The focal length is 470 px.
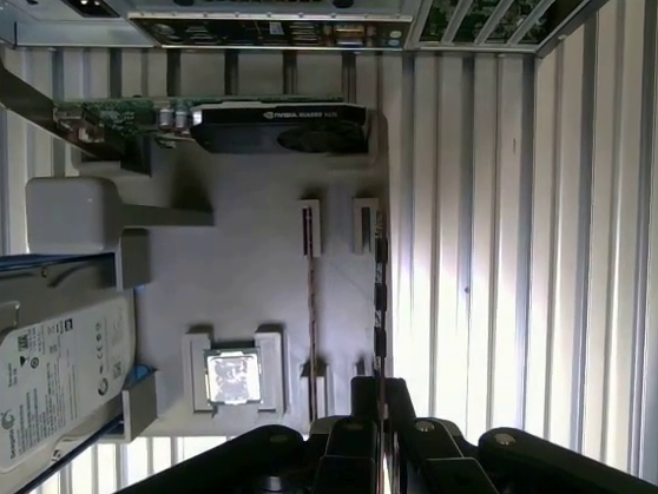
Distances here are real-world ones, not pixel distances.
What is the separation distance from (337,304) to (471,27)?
0.186 metres

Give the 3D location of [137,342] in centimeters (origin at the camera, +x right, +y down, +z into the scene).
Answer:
(-12.8, 6.4, 31.6)

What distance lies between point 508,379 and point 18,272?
29.3cm

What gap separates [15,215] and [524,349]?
356 mm

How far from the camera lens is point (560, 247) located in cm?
30.6

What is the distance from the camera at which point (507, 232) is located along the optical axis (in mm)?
307

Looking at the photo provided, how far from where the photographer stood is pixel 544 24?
25.5 centimetres

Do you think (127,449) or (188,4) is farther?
(127,449)

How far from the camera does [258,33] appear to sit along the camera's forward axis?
276 millimetres

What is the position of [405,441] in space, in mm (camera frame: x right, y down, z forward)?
(19, 47, 112)

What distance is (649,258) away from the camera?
30.5cm

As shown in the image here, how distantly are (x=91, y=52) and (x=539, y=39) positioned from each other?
0.286 metres

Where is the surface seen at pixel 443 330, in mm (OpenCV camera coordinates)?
(78, 57, 313)

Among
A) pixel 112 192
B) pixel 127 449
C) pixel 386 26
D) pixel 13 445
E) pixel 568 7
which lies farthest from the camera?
pixel 127 449

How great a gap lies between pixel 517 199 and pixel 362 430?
236 mm

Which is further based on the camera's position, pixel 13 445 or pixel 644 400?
pixel 644 400

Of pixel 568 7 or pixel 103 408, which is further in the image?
pixel 103 408

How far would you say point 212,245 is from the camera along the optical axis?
1.015 ft

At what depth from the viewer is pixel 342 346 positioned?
311 mm

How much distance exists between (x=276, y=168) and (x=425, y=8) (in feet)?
0.422

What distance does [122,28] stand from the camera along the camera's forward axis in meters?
0.300

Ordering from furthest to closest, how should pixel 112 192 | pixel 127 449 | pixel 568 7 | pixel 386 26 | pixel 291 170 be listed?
pixel 127 449, pixel 291 170, pixel 386 26, pixel 568 7, pixel 112 192

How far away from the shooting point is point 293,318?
1.019 ft
